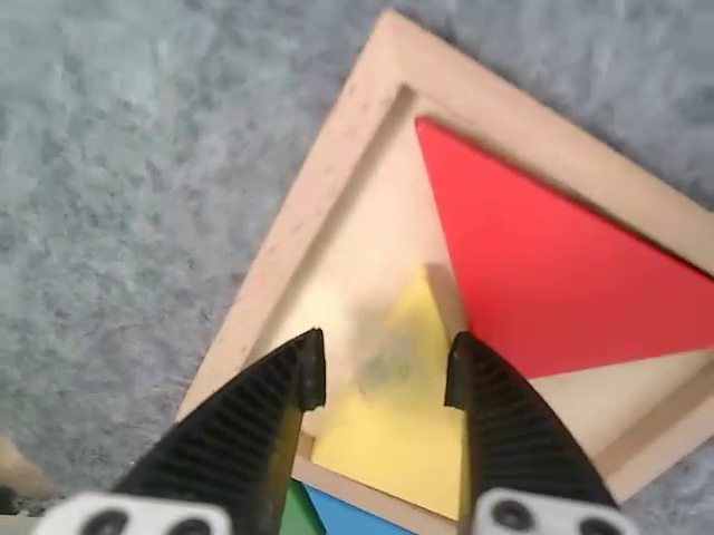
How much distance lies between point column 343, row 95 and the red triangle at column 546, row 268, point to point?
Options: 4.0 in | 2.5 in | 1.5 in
2.5 in

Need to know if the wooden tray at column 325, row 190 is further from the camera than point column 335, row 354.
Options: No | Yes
No

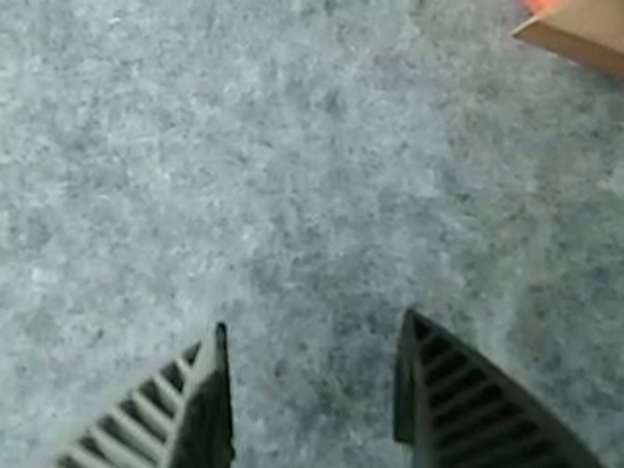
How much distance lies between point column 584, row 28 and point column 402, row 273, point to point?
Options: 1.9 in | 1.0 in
1.9 in

